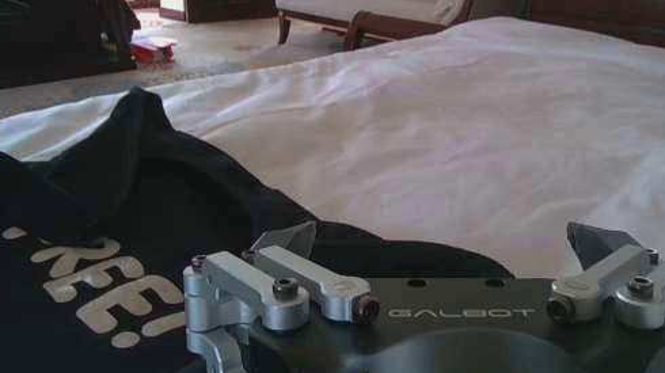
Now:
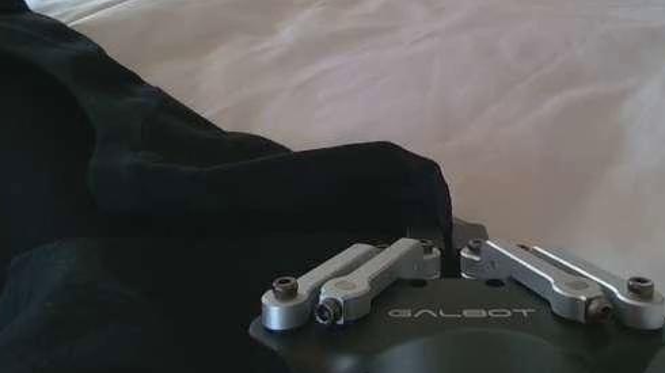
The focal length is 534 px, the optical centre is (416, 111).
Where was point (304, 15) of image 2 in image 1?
[362, 137]
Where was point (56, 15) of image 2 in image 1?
[188, 131]
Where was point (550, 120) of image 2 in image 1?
[539, 222]
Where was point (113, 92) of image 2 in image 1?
[254, 192]
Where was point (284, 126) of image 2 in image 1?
[360, 219]
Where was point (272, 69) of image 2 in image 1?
[345, 179]
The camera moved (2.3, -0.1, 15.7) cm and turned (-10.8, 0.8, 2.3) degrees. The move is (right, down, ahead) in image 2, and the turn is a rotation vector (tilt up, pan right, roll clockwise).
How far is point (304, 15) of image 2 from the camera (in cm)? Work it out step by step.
In image 1: (362, 137)
Lens distortion: small
Without the rotation = (362, 137) rotated by (10.8, -0.8, -2.3) degrees = (353, 38)
Parallax in x = 353 - 304 = 49 px
Pixels from centre = 353 - 416 = -63 px
Depth = (focal length * move right - pixels from centre * move ahead) / parallax = (534 * 2.3 - (-63) * 15.7) / 49 = (1228.2 - (-989.1)) / 49 = 2217.3 / 49 = 45.3 cm
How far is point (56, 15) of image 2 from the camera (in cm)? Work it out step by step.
In image 1: (188, 131)
Lens distortion: small
Without the rotation = (188, 131) rotated by (10.8, -0.8, -2.3) degrees = (176, 39)
Parallax in x = 176 - 56 = 120 px
Pixels from centre = 176 - 416 = -240 px
Depth = (focal length * move right - pixels from centre * move ahead) / parallax = (534 * 2.3 - (-240) * 15.7) / 120 = (1228.2 - (-3768)) / 120 = 4996.2 / 120 = 41.6 cm
